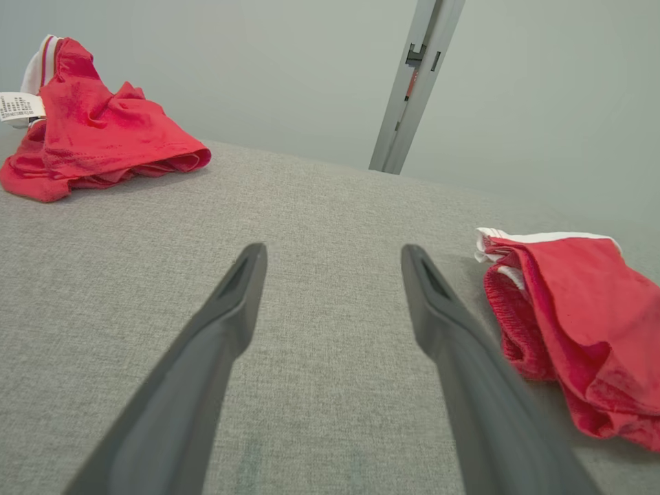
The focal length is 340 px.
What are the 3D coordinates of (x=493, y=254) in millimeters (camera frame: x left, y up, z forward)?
(-125, -5, 257)

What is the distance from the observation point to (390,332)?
22.3 centimetres

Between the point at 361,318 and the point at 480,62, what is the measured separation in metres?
0.634

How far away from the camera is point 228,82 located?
623 mm

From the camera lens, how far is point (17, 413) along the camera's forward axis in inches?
5.69

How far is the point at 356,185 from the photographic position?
0.385m

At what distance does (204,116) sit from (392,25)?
396 mm

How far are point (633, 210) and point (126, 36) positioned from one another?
1246mm

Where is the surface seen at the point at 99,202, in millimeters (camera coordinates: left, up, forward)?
(187, 37, 263)

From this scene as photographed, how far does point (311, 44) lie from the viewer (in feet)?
1.948

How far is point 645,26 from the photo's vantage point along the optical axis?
0.604 metres

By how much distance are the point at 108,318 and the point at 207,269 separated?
2.54 inches

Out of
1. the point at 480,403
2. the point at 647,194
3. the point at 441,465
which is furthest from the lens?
the point at 647,194

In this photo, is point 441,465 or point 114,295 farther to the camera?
point 114,295

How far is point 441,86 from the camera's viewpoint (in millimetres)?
656

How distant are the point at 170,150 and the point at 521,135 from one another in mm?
731

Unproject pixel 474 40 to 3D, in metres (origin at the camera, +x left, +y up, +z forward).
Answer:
(-0.269, 0.387, 0.606)

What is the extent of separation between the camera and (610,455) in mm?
192

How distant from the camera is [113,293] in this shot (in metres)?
0.200

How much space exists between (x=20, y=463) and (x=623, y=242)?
0.599 meters

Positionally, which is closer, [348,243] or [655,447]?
[655,447]

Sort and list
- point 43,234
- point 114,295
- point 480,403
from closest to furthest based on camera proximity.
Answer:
point 480,403, point 114,295, point 43,234

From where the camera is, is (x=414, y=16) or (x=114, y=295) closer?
(x=114, y=295)
